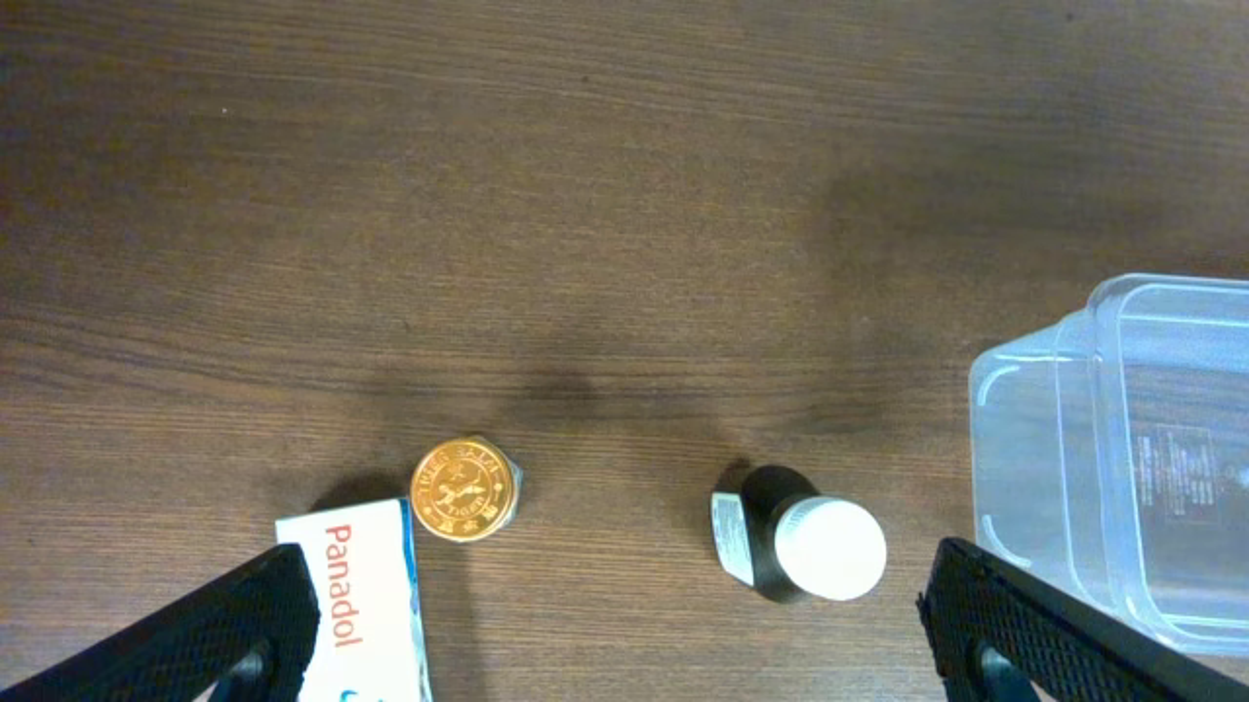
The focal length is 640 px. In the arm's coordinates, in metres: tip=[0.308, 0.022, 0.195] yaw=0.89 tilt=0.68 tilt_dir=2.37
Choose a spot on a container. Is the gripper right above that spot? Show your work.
Container: pixel (1113, 392)
Going straight down, the gripper lands at: (591, 522)
Offset right in the picture ≈ 0.183 m
Offset up in the picture ≈ 0.049 m
Picture right, in the arm's axes = (cos(yaw), sin(yaw)) = (cos(0.89), sin(0.89)) = (0.629, 0.777)
Picture up, in the arm's axes = (-sin(yaw), cos(yaw)) = (-0.777, 0.629)
Move = offset right * picture right + offset up * picture up = 0.183 * (0.629, 0.777) + 0.049 * (-0.777, 0.629) = (0.077, 0.173) m
Goal = tip + move = (0.308, 0.022) + (0.077, 0.173) = (0.385, 0.195) m
Distance to move = sqrt(0.077^2 + 0.173^2) = 0.189 m
Lined up (within 0.02 m)? 0.189 >= 0.02, so no
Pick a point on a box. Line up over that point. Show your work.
Box: pixel (365, 665)
Going straight down, the gripper lands at: (591, 522)
Offset right in the picture ≈ -0.089 m
Offset up in the picture ≈ -0.054 m
Picture right, in the arm's axes = (cos(yaw), sin(yaw)) = (cos(0.89), sin(0.89)) = (0.629, 0.777)
Picture up, in the arm's axes = (-sin(yaw), cos(yaw)) = (-0.777, 0.629)
Move = offset right * picture right + offset up * picture up = -0.089 * (0.629, 0.777) + (-0.054) * (-0.777, 0.629) = (-0.014, -0.103) m
Goal = tip + move = (0.308, 0.022) + (-0.014, -0.103) = (0.294, -0.081) m
Distance to move = sqrt((-0.014)^2 + (-0.103)^2) = 0.104 m
Lined up before the move (within 0.02 m)? 0.104 >= 0.02, so no
